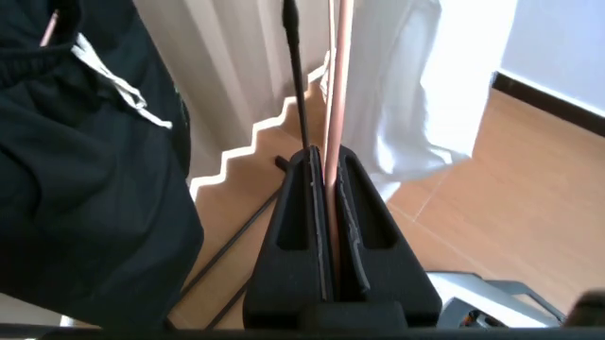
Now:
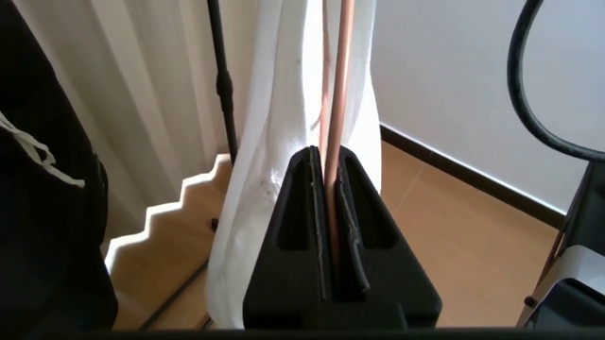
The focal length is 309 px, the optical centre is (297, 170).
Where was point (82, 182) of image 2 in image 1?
[169, 124]
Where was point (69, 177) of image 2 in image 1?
[158, 119]
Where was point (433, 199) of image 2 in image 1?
[511, 133]
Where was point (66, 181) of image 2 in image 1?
[156, 123]
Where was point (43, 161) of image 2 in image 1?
[136, 104]
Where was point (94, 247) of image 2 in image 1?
[181, 179]
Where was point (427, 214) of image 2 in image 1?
[503, 150]
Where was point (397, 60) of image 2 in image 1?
out of view
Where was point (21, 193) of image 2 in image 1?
[124, 134]
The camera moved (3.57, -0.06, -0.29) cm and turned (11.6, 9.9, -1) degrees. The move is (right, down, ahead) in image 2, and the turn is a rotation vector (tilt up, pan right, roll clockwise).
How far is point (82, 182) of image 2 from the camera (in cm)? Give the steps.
Match in image 1: (169, 124)
Lens distortion: small
Without the rotation = (169, 124) rotated by (-11.6, -9.9, 1) degrees = (103, 183)
Parallax in x = 103 - 82 = 21 px
Pixels from centre = 103 - 297 = -194 px
Depth = (focal length * move right - pixels from centre * move ahead) / parallax = (309 * 3.57 - (-194) * (-0.29)) / 21 = (1103.13 - 56.26) / 21 = 1046.87 / 21 = 49.9 cm
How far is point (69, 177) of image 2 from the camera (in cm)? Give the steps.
Match in image 1: (158, 119)
Lens distortion: small
Without the rotation = (158, 119) rotated by (-11.6, -9.9, 1) degrees = (91, 177)
Parallax in x = 91 - 69 = 22 px
Pixels from centre = 91 - 297 = -206 px
Depth = (focal length * move right - pixels from centre * move ahead) / parallax = (309 * 3.57 - (-206) * (-0.29)) / 22 = (1103.13 - 59.74) / 22 = 1043.39 / 22 = 47.4 cm
